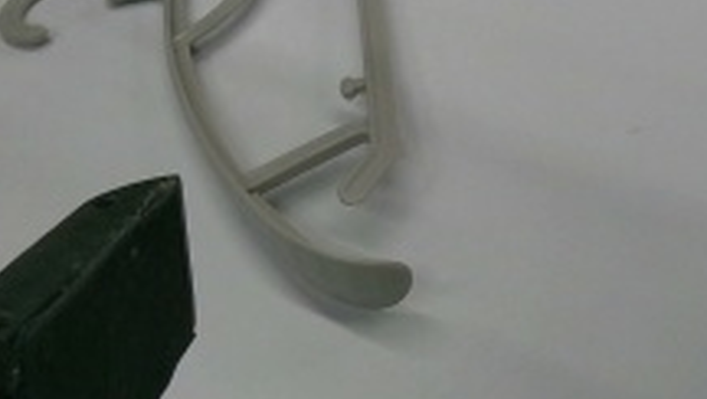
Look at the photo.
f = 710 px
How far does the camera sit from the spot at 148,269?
about 8.4 centimetres
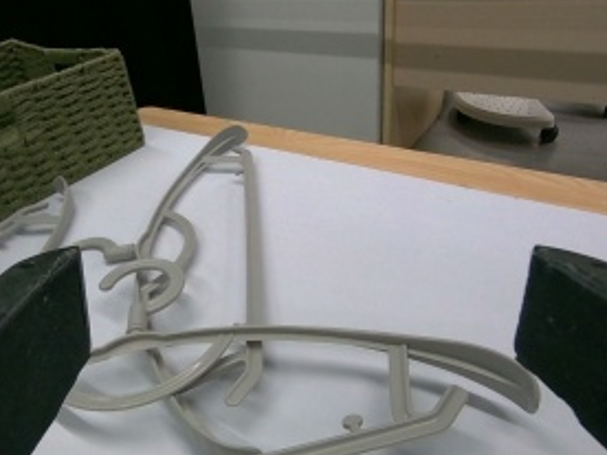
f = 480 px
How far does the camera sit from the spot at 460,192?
about 45.3 centimetres
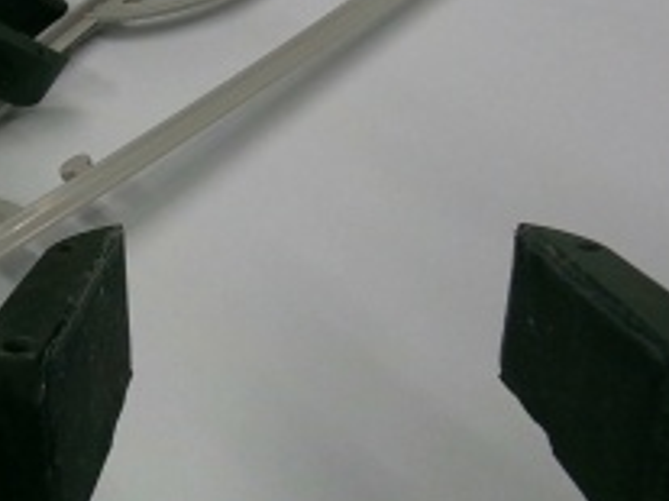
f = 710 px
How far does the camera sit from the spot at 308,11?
about 26.5 centimetres
